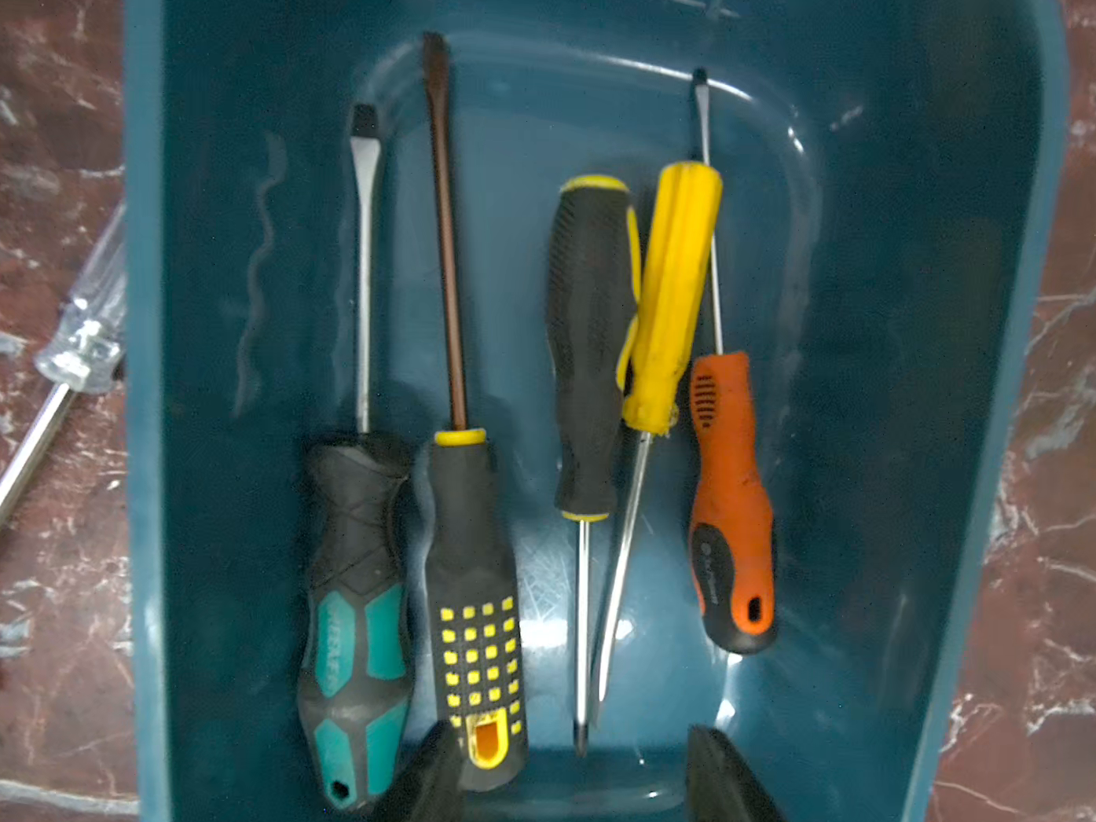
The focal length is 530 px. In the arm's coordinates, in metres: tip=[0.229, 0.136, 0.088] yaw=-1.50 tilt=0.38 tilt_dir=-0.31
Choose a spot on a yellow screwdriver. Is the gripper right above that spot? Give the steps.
Yellow screwdriver: at (689, 195)
Going straight down, the gripper lands at: (542, 596)
Gap right in the image ~ 0.036 m
Gap up in the image ~ 0.109 m
Image right, in the arm's axes = (cos(yaw), sin(yaw)) = (cos(-1.50), sin(-1.50)) = (0.071, -0.997)
Image up, in the arm's axes = (-sin(yaw), cos(yaw)) = (0.997, 0.071)
Move = gap right * image right + gap up * image up = 0.036 * (0.071, -0.997) + 0.109 * (0.997, 0.071) = (0.111, -0.028) m
New position = tip + move = (0.229, 0.136) + (0.111, -0.028) = (0.340, 0.108) m
Distance to move = sqrt(0.111**2 + (-0.028)**2) = 0.114 m
Lined up (within 0.02 m)? 0.114 >= 0.02, so no
